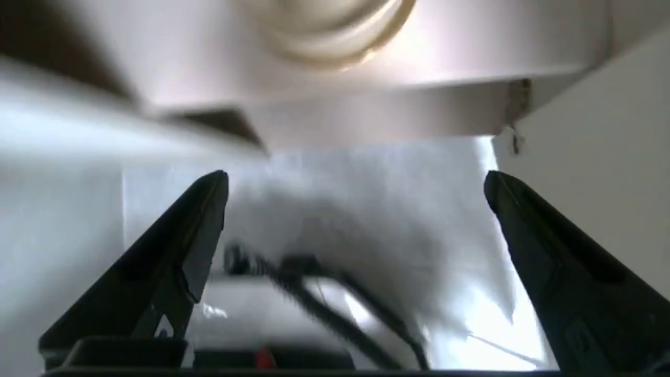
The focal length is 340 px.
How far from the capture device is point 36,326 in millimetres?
623

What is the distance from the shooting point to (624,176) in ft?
0.792

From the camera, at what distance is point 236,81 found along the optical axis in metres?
0.320

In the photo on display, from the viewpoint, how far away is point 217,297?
0.506m

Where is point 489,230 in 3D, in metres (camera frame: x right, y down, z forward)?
(0.285, 0.080, 0.626)

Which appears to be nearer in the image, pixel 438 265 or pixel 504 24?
pixel 504 24

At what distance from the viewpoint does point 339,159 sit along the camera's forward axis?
2.287 ft

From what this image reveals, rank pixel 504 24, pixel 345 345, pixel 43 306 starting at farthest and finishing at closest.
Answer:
pixel 43 306 > pixel 345 345 > pixel 504 24

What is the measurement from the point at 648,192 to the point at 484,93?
337 mm

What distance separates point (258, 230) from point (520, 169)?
0.516m

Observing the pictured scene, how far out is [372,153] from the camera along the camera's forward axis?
2.237ft

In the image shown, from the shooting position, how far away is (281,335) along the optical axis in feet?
1.593

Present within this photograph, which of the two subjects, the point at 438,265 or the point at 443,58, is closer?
the point at 443,58

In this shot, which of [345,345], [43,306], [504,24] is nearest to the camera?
[504,24]

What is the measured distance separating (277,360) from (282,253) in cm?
25.8

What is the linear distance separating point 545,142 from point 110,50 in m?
0.454

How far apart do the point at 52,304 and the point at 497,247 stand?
0.846 metres

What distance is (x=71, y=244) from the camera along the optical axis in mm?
683

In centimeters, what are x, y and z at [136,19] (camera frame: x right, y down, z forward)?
(-19.4, -16.5, 33.4)

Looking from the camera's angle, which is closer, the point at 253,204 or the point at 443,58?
the point at 443,58

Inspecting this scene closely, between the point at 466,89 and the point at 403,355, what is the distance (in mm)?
399

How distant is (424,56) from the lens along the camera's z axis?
27.5 cm

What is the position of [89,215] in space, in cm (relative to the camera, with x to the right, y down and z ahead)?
(-51.5, 5.9, 71.6)
